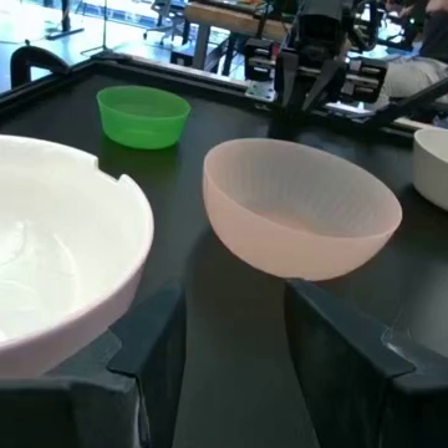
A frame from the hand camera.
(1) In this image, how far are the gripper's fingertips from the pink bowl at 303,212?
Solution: 32.6 centimetres
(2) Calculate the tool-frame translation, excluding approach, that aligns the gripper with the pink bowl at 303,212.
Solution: right by 9.8 centimetres and down by 7.3 centimetres
